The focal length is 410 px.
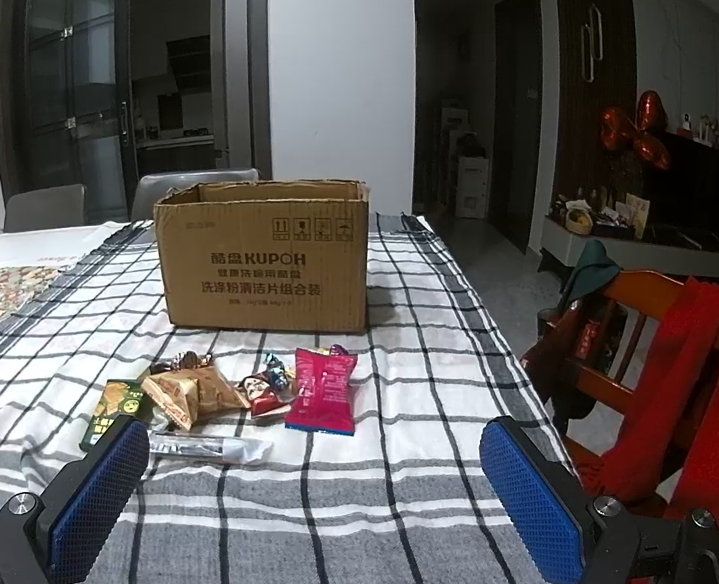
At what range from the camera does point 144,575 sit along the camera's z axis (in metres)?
0.178

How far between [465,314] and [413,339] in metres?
0.098

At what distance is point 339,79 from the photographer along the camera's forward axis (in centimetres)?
145.8

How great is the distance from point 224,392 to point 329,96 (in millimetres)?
1451

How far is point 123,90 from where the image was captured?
1.478 meters

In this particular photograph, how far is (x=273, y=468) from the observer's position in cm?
27.6

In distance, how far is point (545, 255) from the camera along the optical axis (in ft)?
8.362

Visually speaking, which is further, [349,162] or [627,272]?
[349,162]

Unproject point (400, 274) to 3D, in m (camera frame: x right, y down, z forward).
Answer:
(0.063, -0.026, 0.620)

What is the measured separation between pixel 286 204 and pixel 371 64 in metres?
1.338

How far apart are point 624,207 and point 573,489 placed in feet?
9.314

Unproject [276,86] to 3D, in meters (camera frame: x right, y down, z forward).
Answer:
(-0.318, -0.832, 1.460)

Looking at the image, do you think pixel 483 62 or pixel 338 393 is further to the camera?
pixel 483 62

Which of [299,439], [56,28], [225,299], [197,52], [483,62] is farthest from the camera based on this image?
[483,62]

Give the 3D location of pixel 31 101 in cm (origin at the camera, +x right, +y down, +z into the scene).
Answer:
(-169.8, -103.7, 143.4)

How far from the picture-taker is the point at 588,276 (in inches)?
21.52

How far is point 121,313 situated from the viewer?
482mm

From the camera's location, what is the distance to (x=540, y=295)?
2.265 m

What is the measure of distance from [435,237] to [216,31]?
157.9cm

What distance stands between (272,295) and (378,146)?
131.4 cm

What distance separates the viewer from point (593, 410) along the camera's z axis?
1.355 metres

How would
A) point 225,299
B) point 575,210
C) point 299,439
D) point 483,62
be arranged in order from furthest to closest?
point 483,62, point 575,210, point 225,299, point 299,439

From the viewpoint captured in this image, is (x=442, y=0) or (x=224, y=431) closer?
(x=224, y=431)
